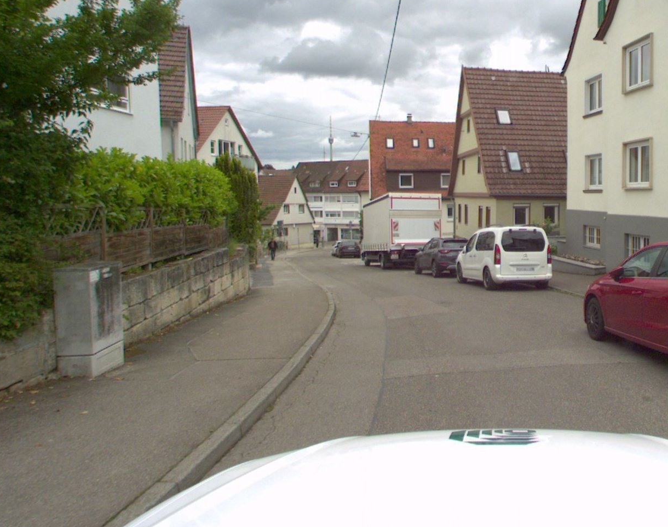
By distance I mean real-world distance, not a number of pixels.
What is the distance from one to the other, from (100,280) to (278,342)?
2.56 m

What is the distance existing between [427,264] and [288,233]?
55.6 m

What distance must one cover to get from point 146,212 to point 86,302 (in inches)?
146

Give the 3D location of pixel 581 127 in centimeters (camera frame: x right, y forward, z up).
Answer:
(951, 1864, 522)

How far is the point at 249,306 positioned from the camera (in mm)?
12512

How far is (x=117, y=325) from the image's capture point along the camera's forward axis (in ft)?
21.7

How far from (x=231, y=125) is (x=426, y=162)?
1602 cm

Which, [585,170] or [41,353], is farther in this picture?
[585,170]

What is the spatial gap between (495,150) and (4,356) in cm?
2287

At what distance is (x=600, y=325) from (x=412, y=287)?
9.47 metres

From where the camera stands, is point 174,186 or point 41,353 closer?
point 41,353

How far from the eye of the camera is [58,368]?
20.4ft

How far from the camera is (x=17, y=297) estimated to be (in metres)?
5.69

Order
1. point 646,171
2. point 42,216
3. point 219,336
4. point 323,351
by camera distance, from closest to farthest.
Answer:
1. point 42,216
2. point 323,351
3. point 219,336
4. point 646,171

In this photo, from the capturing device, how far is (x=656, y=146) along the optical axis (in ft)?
41.1

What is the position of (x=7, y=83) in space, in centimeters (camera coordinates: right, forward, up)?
(-256, 528, 151)

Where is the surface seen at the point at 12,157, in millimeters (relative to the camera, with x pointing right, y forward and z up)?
(-2582, 5435, 923)

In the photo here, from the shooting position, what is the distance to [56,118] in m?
5.98

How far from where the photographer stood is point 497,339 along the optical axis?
7.37 metres

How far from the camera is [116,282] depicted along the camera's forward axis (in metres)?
6.54

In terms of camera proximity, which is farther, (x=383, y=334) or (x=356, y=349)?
(x=383, y=334)

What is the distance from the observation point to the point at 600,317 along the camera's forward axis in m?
6.71

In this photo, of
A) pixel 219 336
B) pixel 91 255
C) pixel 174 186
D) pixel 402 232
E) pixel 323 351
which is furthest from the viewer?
pixel 402 232
